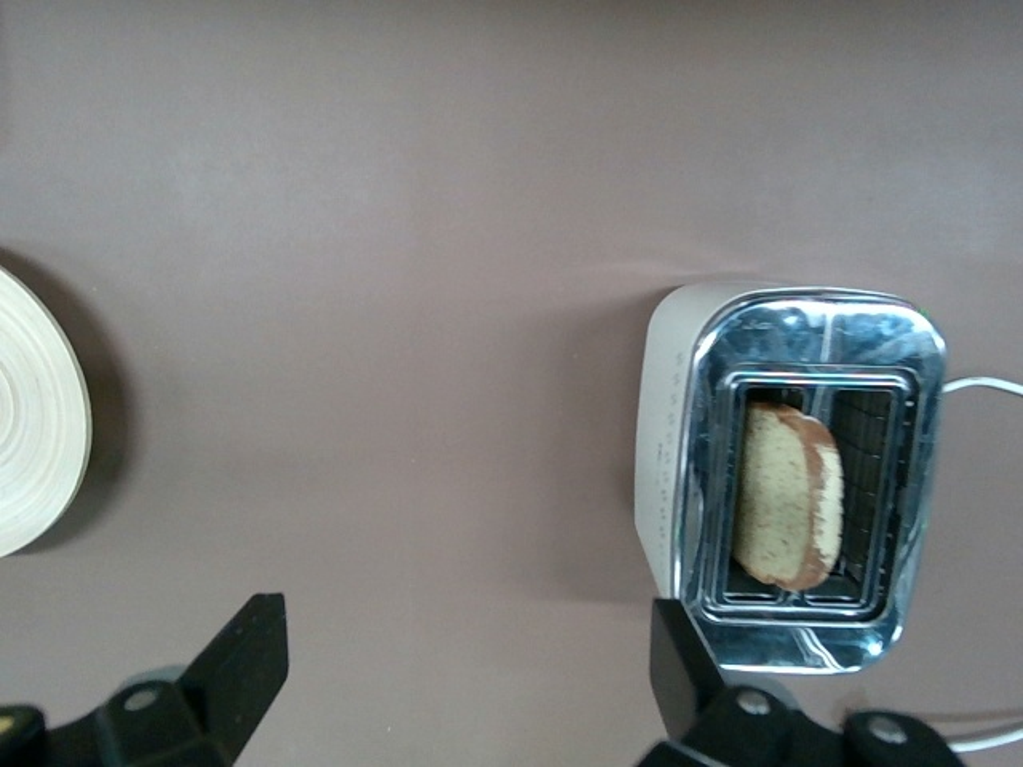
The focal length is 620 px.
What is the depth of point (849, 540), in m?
0.410
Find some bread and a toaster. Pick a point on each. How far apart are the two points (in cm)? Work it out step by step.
Bread: at (787, 534), depth ~ 35.2 cm
Toaster: at (854, 358), depth ~ 35.6 cm
Gap in the image plane ~ 10.9 cm
Depth gap = 35.6 - 35.2 = 0.4 cm
Straight-line distance = sqrt(gap in the image plane**2 + depth gap**2) = sqrt(10.9**2 + 0.4**2) = 10.9 cm
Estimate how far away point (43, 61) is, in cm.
51.2
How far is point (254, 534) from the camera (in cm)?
58.7
